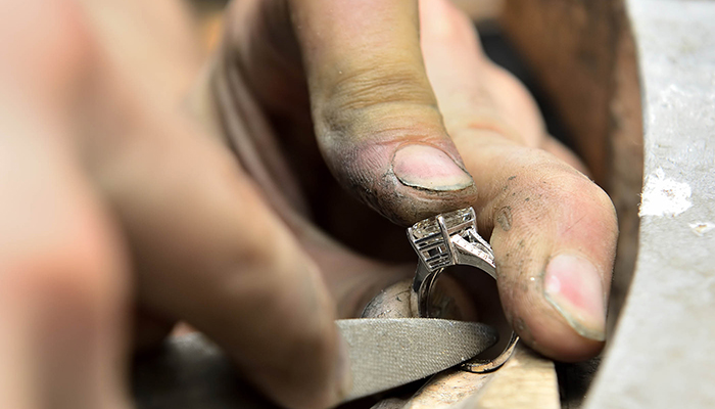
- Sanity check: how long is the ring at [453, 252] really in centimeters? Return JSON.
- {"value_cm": 2.6}
